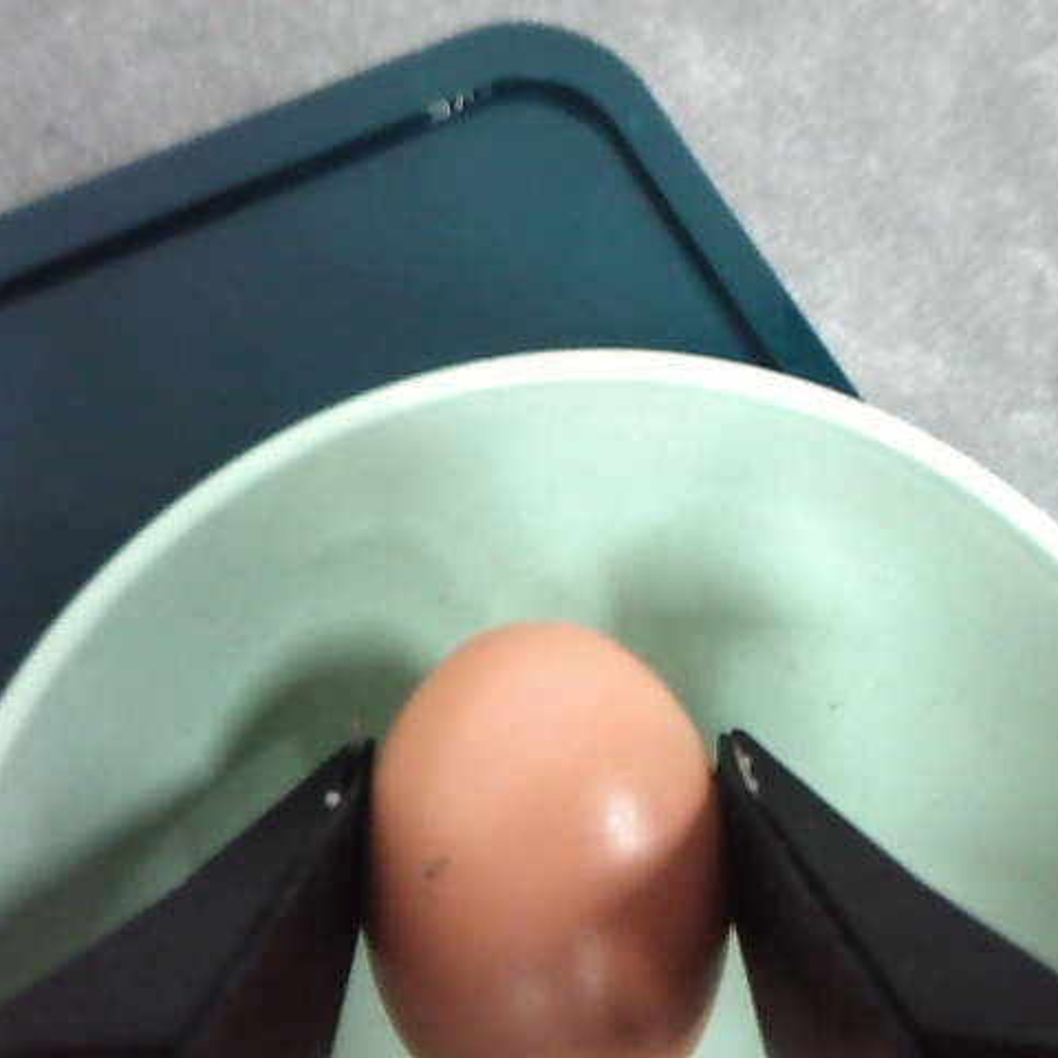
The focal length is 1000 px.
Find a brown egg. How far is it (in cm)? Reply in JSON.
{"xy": [549, 902], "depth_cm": 9.4}
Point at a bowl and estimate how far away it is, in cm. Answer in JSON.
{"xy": [843, 594], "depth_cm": 13.5}
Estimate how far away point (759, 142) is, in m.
0.201
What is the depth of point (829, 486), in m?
0.123
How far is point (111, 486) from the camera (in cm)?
16.2
